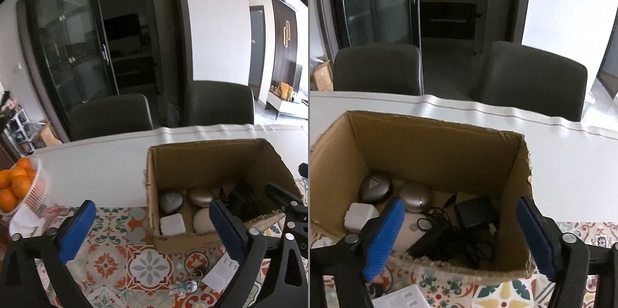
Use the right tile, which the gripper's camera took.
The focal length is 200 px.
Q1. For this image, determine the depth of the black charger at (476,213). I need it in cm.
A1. Its depth is about 25.9 cm.

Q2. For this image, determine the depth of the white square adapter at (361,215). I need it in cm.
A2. Its depth is about 24.3 cm.

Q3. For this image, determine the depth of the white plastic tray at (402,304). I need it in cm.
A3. Its depth is about 18.5 cm.

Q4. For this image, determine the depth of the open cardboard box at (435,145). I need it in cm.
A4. Its depth is about 24.1 cm.

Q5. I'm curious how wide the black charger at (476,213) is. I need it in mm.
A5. About 58 mm, judging by the image.

